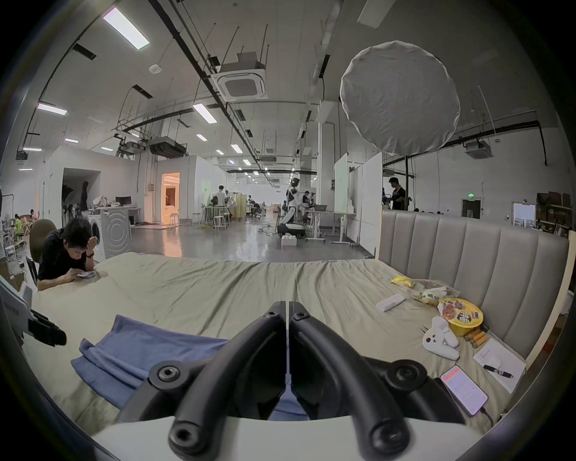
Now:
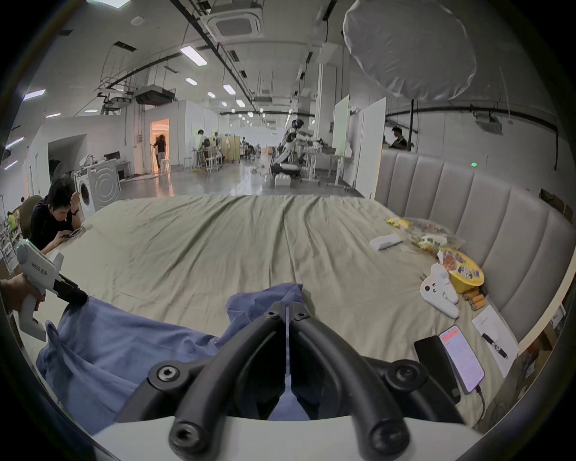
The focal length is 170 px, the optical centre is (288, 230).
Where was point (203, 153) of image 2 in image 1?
[211, 210]
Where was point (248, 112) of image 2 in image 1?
[254, 171]
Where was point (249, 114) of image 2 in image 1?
[255, 173]
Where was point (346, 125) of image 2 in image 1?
[346, 182]
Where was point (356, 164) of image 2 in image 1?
[358, 219]
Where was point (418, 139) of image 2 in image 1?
[414, 183]
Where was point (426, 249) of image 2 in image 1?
[427, 303]
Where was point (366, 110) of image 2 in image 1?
[364, 166]
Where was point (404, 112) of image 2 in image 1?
[400, 160]
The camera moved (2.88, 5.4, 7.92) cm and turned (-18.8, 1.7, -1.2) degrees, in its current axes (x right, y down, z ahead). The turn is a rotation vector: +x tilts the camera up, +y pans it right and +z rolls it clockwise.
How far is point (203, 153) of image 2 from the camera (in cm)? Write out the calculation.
Same point in image 1: (211, 210)
Lens distortion: too large to triangulate
Estimated depth ≈ 530.2 cm
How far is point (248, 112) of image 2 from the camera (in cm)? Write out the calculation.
Same point in image 1: (254, 171)
Lens distortion: too large to triangulate
Estimated depth ≈ 571.8 cm
